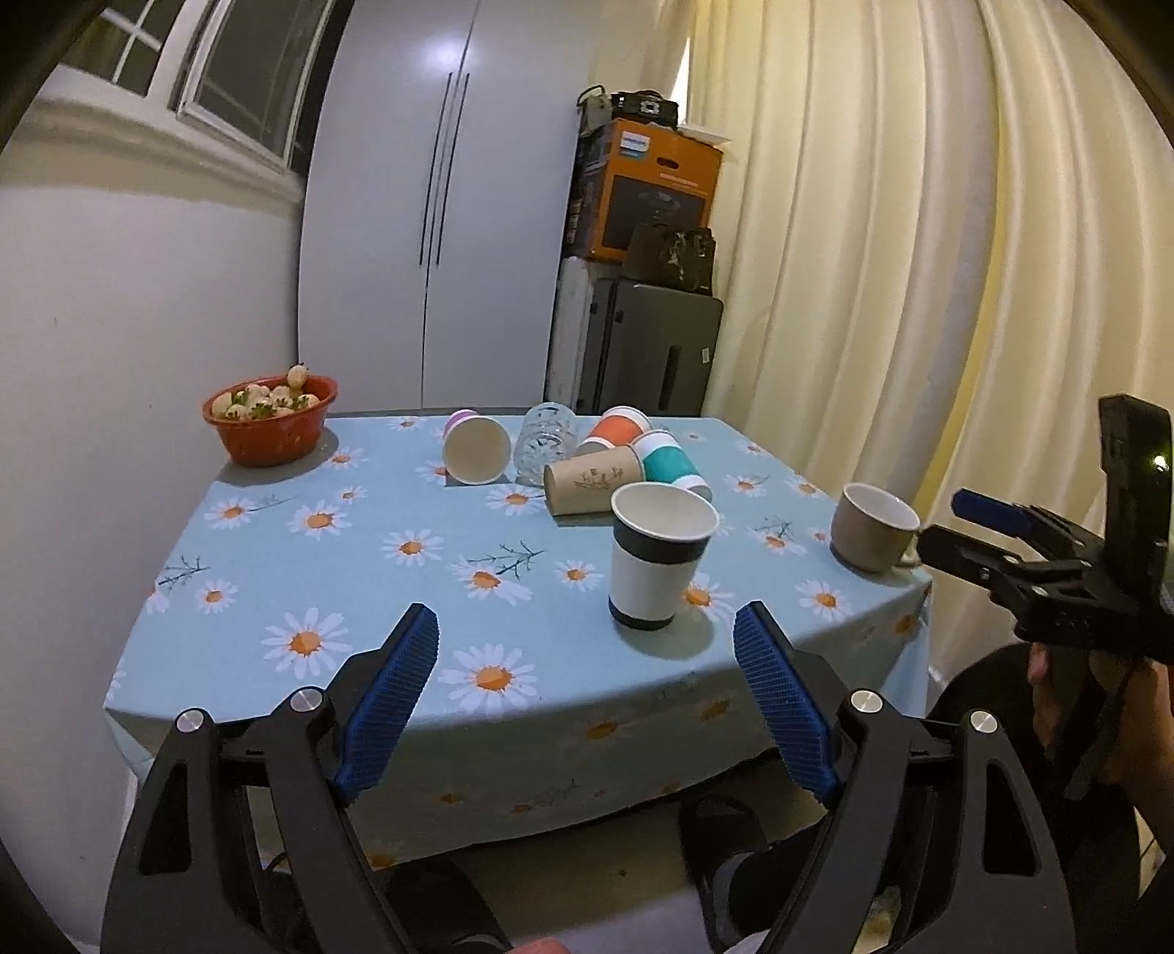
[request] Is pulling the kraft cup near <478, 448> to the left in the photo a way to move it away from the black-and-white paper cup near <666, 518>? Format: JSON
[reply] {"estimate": "yes"}
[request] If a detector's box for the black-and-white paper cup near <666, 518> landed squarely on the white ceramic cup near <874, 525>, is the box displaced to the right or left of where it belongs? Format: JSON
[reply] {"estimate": "right"}
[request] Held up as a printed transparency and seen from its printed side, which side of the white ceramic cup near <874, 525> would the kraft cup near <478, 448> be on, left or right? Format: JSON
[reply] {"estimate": "left"}
